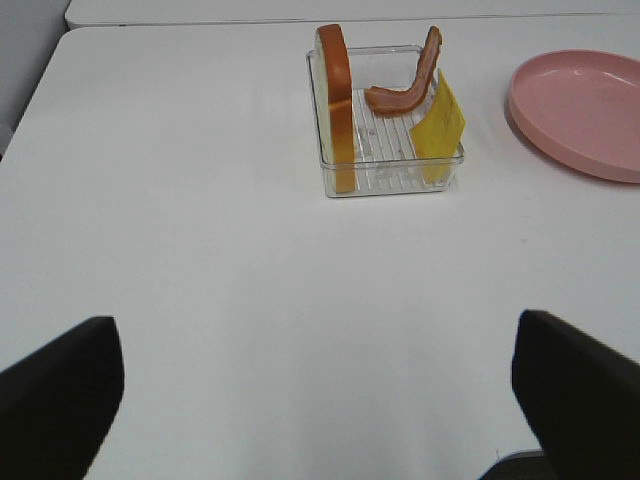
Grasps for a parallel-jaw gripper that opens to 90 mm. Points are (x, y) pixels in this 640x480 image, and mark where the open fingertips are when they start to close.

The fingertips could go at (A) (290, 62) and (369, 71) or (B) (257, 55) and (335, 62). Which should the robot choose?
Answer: A

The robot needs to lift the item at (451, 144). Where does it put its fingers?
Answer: [[302, 87], [365, 78]]

